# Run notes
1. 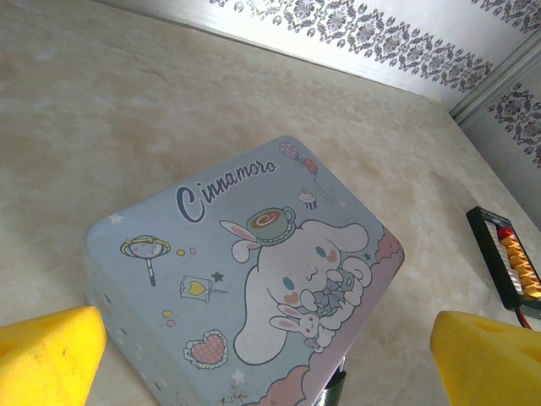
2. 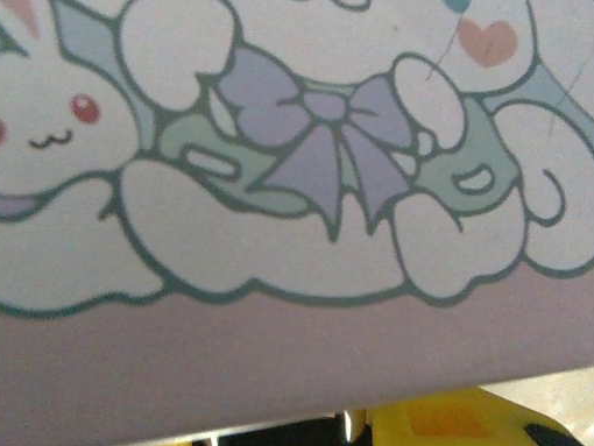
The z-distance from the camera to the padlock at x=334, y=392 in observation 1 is 8 inches.
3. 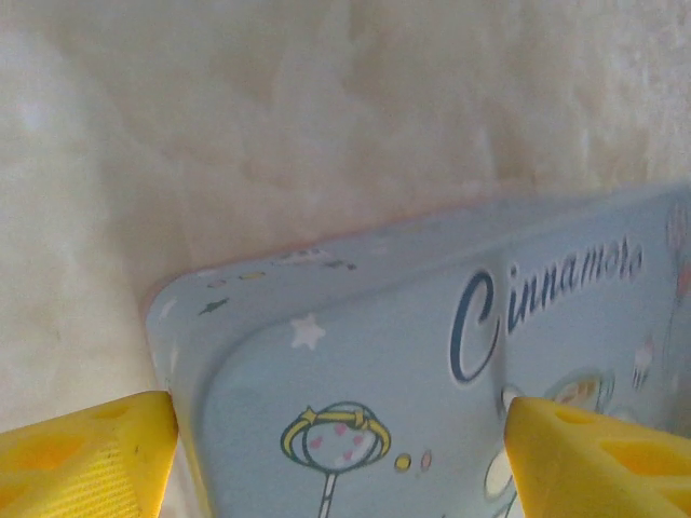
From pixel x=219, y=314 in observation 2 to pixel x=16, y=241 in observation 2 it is 1 inch.
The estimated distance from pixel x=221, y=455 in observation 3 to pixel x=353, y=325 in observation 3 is 1 inch.
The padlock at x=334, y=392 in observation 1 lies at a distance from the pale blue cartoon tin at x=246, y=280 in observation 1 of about 4 inches.
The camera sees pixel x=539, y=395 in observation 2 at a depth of 7 inches.
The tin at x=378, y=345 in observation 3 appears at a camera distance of 3 inches.
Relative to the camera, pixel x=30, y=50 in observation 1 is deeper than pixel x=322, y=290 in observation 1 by 4 inches.
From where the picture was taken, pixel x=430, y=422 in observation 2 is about 3 inches away.
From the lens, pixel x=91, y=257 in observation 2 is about 2 inches away.
